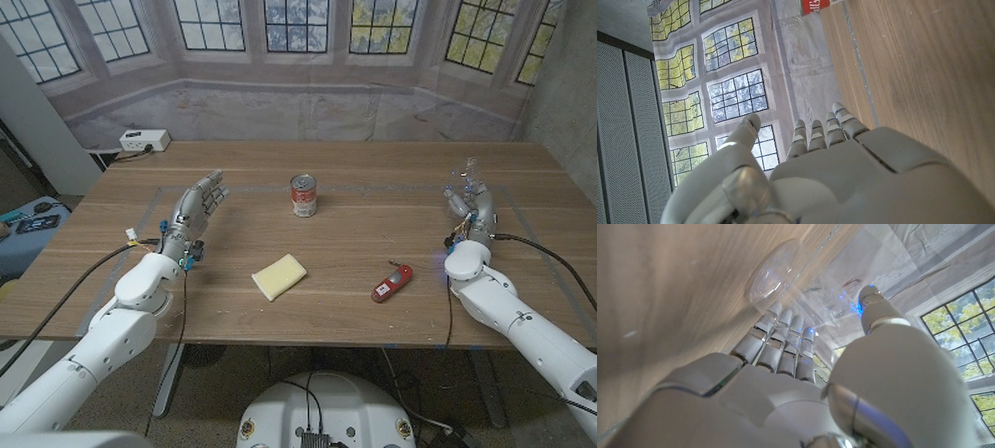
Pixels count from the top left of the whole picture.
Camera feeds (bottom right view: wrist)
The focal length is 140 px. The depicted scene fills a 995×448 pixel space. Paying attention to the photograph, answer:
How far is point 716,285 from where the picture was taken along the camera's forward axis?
3.17 inches

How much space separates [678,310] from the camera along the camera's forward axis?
0.073 metres

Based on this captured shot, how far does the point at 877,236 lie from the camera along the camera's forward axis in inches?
14.70

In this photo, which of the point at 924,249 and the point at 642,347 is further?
the point at 924,249

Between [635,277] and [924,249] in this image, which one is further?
[924,249]

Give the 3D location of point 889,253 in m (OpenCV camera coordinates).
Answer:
(0.249, -0.220, 0.377)

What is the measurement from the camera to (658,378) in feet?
0.390

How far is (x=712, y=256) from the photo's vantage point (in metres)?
0.063

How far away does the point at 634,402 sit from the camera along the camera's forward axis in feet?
0.387

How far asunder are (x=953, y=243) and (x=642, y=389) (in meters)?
0.596

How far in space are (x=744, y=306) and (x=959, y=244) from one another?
1.658 feet

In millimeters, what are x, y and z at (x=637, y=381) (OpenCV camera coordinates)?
(-111, 26, 96)

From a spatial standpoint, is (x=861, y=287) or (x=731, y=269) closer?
(x=731, y=269)

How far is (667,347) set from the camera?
9.1cm

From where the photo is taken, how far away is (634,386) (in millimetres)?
97

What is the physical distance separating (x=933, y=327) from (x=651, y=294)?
578 mm

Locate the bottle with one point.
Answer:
(802, 281)

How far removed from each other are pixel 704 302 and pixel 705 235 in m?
0.043
